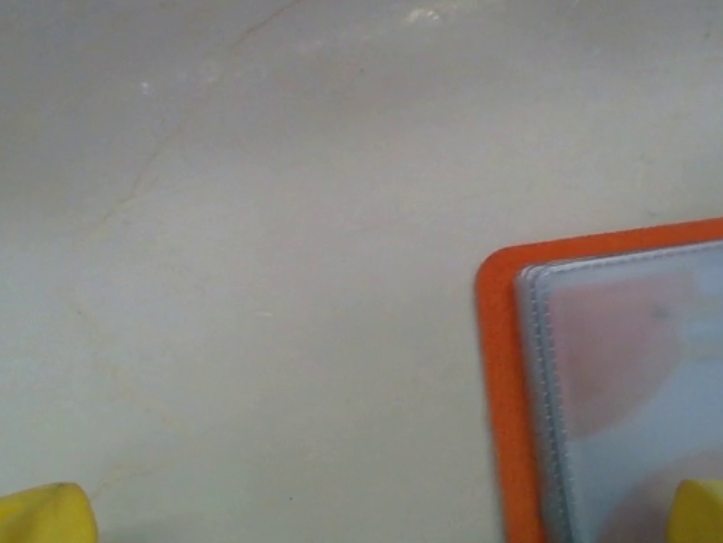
Which sits in front relative to the camera, the spot at (53, 210) or the spot at (63, 511)? The spot at (63, 511) is closer to the camera.
What depth would a depth sensor at the camera report for the spot at (717, 73)? It's 11.7 centimeters away.
Is it more than 16 centimeters from the camera to the spot at (268, 240)? Answer yes or no. No.
What's the distance from my viewpoint to the spot at (521, 265)? Close to 11.5 centimeters.
Could you tell me how far apart the spot at (268, 240) and the spot at (316, 410) really are? About 3.5 centimeters apart.
